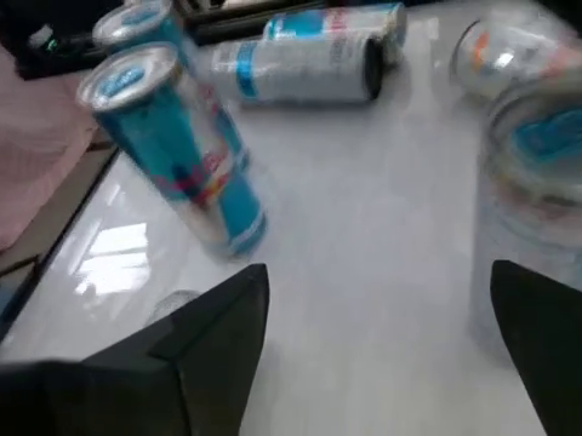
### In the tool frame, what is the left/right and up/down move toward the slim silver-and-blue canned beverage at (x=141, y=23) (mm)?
To center the slim silver-and-blue canned beverage at (x=141, y=23) on the tool axis, the gripper moves 135 mm left and 82 mm up.

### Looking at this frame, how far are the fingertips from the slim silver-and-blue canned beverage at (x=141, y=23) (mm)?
Around 232 mm to the slim silver-and-blue canned beverage at (x=141, y=23).

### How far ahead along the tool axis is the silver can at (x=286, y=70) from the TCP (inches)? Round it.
10 in from the fingertips.

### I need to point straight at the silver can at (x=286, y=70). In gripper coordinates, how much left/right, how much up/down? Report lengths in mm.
Aligning the claw with the silver can at (x=286, y=70) in the gripper's frame takes 59 mm left and 53 mm up.

